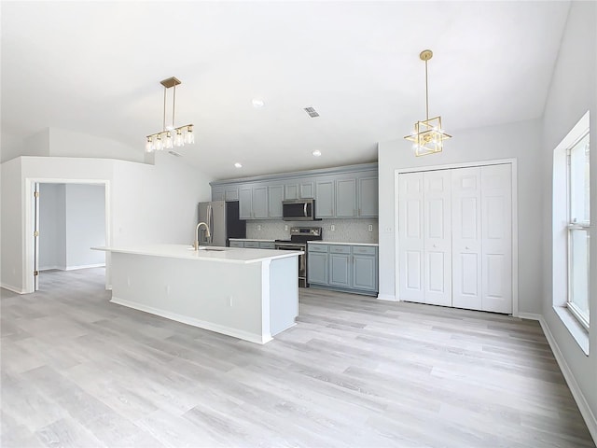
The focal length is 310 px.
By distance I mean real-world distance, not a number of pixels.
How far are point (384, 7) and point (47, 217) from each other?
9.45 metres

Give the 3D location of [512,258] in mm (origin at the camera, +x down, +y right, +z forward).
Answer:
(453, 2847, 4141)

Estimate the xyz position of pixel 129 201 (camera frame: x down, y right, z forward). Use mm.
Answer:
(-462, -3422, 6293)

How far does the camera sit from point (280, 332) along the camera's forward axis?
361 cm

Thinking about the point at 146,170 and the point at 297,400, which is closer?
the point at 297,400

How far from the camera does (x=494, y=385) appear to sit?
246 cm

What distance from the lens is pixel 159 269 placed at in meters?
4.38

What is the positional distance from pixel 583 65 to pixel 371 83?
6.45 feet

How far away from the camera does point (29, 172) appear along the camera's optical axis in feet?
18.6

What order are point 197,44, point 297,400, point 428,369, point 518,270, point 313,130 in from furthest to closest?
1. point 313,130
2. point 518,270
3. point 197,44
4. point 428,369
5. point 297,400

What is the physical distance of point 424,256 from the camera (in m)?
4.79

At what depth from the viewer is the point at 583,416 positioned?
6.70ft

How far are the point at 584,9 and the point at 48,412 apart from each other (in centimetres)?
455

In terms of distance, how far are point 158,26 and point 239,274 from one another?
269 centimetres

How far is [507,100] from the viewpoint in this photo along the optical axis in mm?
3703

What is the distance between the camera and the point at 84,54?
368 centimetres

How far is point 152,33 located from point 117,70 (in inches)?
41.4

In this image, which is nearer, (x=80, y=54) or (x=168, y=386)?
(x=168, y=386)

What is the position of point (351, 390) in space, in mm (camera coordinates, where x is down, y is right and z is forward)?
(1273, 403, 2381)

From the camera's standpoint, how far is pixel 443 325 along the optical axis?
3.85m

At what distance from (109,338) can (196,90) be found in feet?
10.7

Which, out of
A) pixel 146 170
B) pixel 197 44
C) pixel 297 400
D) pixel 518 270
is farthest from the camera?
pixel 146 170

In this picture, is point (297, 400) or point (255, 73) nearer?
point (297, 400)
